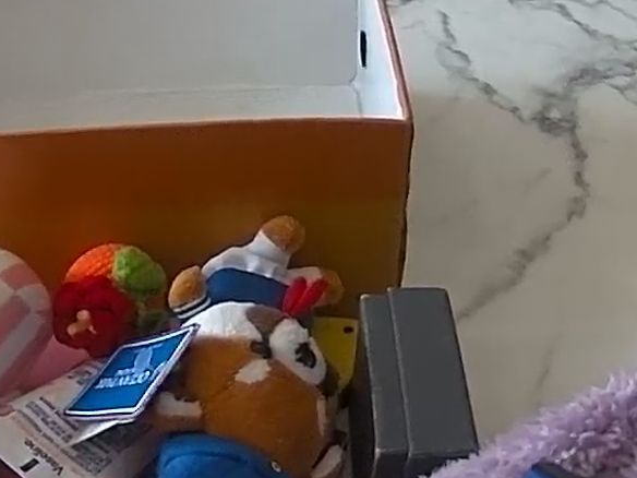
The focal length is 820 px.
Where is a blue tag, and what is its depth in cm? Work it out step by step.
Location: (134, 372)
Endpoints: (92, 423), (175, 329)
Apparent size = sqrt((175 - 92)^2 + (423 - 329)^2) = 125 px
Real size ≈ 4.2 cm
Depth = focal length * real size / apparent size = 820 * 4.2 / 125 = 27.6 cm
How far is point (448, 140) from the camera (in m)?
0.495
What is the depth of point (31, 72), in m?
0.530
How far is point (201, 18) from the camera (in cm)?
50.2
